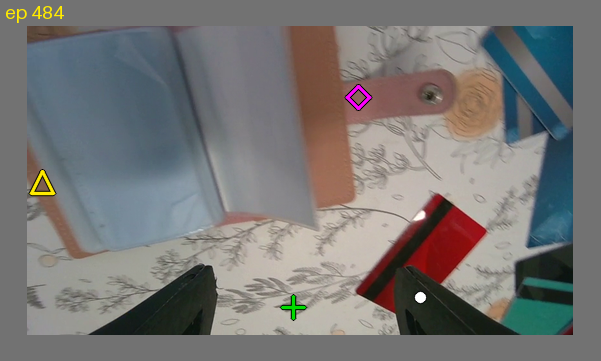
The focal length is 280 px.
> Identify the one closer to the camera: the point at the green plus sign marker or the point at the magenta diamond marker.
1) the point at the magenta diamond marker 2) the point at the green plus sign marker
1)
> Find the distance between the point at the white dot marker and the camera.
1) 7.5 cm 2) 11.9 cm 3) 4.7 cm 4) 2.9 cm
1)
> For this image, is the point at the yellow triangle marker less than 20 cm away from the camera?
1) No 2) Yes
2)
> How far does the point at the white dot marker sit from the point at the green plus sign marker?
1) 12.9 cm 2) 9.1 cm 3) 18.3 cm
1)
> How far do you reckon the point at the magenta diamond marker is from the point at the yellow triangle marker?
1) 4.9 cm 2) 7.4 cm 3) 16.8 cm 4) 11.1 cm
3)
